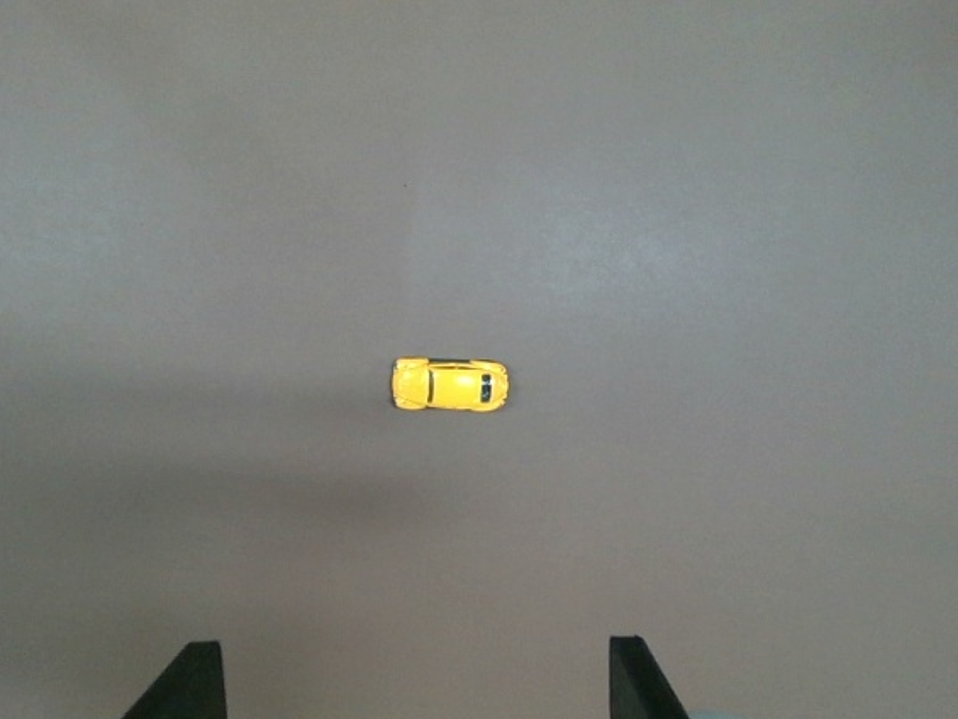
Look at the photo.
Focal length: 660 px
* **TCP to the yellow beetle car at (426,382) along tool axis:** 42.2 cm
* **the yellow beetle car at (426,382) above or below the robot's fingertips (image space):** Above
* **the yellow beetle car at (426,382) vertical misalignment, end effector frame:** Up by 3.5 cm
